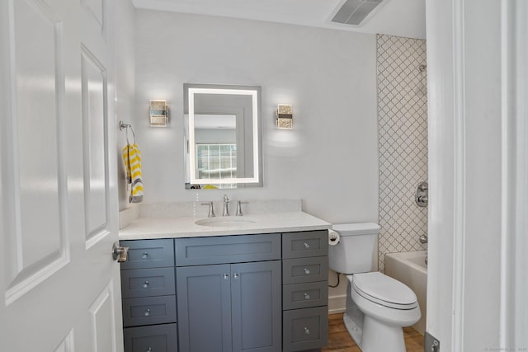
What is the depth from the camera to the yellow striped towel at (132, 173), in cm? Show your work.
Opposite edges: (130, 144), (135, 203)
Actual size parallel to the image plane ≈ 39.3 cm
Apparent size = √((135 − 130)² + (203 − 144)²) = 59 px
Focal length ≈ 260 px
Depth = focal length × actual size ÷ apparent size = 260 × 39.3 ÷ 59 = 173.2 cm
